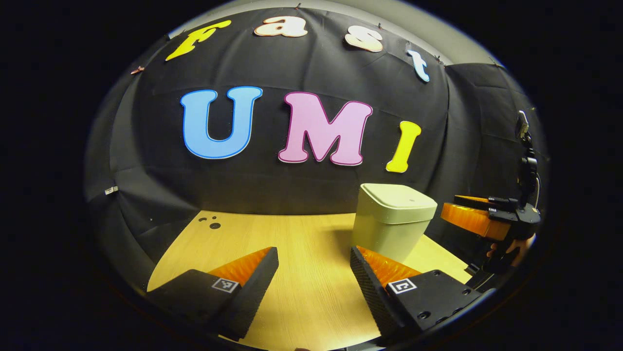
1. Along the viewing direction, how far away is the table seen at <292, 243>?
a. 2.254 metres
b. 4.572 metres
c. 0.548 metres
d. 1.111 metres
c
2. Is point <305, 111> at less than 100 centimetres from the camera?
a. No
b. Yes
b
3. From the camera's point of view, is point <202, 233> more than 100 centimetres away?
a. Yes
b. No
b
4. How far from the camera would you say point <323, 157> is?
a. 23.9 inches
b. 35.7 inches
a
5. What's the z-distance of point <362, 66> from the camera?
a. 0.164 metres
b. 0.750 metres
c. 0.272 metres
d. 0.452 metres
d
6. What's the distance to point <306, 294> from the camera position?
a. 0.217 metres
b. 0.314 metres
b
